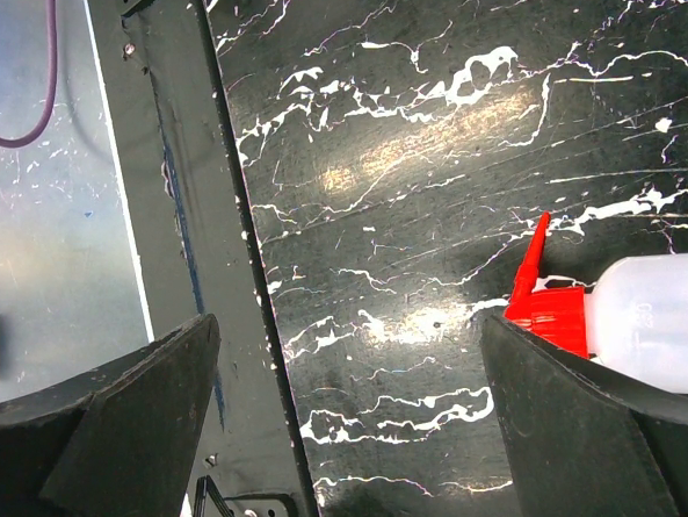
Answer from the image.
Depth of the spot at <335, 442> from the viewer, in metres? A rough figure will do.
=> Seen from the camera, the spot at <335, 442> lies at a depth of 0.31 metres.
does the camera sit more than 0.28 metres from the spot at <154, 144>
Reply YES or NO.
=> YES
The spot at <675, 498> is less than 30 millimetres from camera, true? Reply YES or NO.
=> NO
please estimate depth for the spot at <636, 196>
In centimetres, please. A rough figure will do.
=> The range from the camera to the spot at <636, 196> is 22 centimetres.
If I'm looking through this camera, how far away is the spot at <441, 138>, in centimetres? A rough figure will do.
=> The camera sees the spot at <441, 138> at a depth of 27 centimetres.
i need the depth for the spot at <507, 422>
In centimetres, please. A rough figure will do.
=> The spot at <507, 422> has a depth from the camera of 12 centimetres.
